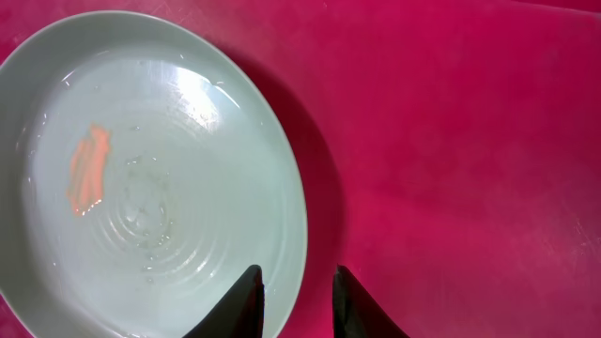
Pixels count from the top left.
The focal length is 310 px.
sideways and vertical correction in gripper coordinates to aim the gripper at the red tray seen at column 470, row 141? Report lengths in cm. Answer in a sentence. The alignment correction needed for the red tray seen at column 470, row 141 in the end effector's frame is 7.2 centimetres to the right and 2.9 centimetres up.
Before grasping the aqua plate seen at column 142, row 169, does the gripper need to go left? yep
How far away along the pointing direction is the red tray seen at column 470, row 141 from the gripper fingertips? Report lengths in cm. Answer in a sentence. Along where the gripper points, the separation between its tips and the red tray seen at column 470, row 141 is 4.8 centimetres.
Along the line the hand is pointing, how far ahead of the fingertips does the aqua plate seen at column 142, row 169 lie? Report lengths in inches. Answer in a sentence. Only counting the approach direction, the aqua plate seen at column 142, row 169 is forward of the fingertip plane by 2.7 inches.
